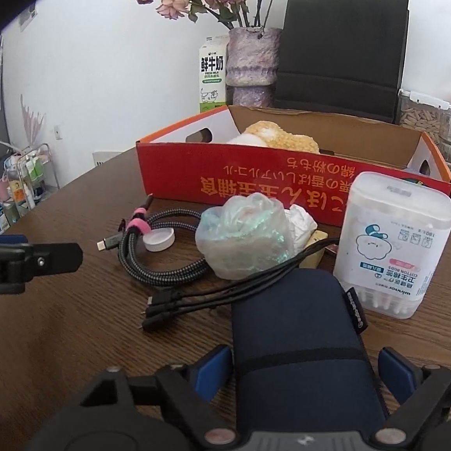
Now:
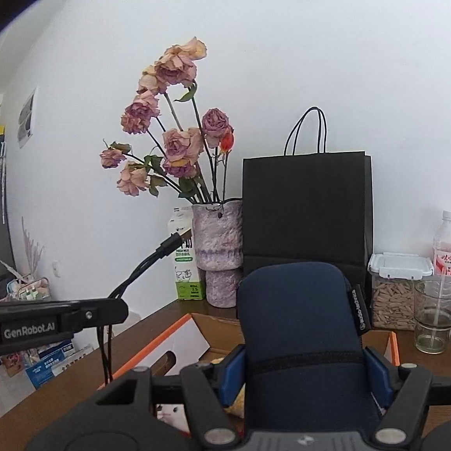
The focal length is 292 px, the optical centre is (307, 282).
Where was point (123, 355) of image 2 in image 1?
hidden
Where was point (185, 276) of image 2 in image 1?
[211, 96]
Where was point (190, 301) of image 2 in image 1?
hidden
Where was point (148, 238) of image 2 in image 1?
[169, 75]
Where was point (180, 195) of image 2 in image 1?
[219, 21]
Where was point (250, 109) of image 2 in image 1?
out of view
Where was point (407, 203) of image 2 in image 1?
[437, 55]
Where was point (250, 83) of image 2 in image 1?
out of view
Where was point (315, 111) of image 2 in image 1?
out of view
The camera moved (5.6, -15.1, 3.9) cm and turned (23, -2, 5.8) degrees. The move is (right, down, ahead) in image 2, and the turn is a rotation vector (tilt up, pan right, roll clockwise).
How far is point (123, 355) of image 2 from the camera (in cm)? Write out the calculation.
Match in image 1: hidden, so can't triangulate
Depth ≈ 45.7 cm
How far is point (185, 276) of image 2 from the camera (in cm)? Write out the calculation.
Match in image 1: (211, 96)
Lens distortion: too large to triangulate
Depth ≈ 68.2 cm
